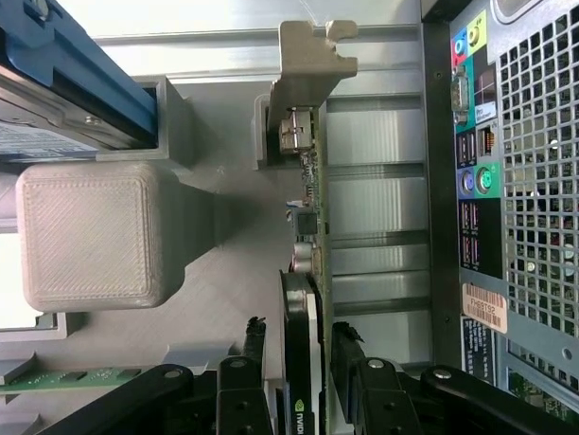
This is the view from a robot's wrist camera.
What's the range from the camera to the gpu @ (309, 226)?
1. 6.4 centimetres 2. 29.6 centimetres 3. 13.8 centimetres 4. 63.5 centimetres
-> 3
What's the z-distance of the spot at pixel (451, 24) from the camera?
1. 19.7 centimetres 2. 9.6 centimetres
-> 1
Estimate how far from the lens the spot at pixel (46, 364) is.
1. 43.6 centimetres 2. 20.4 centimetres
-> 2
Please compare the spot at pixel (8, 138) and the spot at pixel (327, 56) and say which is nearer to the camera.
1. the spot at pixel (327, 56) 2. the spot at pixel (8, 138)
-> 1
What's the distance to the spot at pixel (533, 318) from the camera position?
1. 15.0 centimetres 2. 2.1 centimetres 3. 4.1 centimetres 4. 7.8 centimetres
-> 1
